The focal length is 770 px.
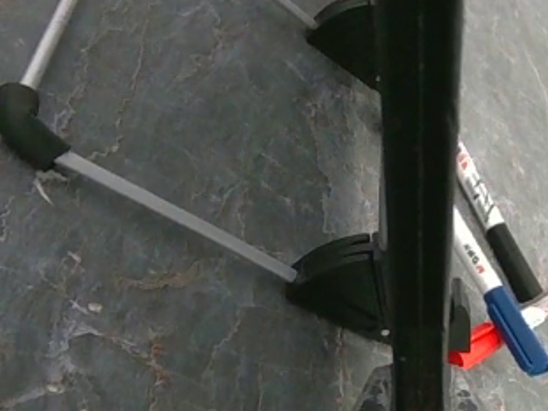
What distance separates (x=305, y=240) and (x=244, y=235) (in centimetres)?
2.8

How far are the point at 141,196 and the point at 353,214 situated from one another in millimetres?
99

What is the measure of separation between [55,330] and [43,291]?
0.011 meters

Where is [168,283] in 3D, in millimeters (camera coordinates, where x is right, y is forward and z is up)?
(-30, 238, -24)

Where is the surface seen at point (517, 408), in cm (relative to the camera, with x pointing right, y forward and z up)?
(10.4, 31.0, -8.7)

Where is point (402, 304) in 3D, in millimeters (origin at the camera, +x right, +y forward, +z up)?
(13, 75, -10)

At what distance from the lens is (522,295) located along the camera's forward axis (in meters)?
0.358

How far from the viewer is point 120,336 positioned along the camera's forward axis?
21.9 centimetres

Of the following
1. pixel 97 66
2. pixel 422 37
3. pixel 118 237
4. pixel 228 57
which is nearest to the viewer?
pixel 422 37

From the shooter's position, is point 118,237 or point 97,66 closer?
point 118,237

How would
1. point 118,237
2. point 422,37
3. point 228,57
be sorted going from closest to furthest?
1. point 422,37
2. point 118,237
3. point 228,57

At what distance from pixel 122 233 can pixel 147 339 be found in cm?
3.4

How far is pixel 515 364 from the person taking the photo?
32.8 centimetres

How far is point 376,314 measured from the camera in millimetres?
269

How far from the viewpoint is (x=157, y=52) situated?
0.972 feet

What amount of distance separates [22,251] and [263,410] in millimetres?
80

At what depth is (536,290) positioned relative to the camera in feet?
1.188

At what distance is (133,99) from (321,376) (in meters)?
0.112

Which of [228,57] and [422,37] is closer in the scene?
[422,37]

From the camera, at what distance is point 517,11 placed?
0.607 m

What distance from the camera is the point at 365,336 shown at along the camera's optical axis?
276 millimetres

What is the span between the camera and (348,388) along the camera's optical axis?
0.257m
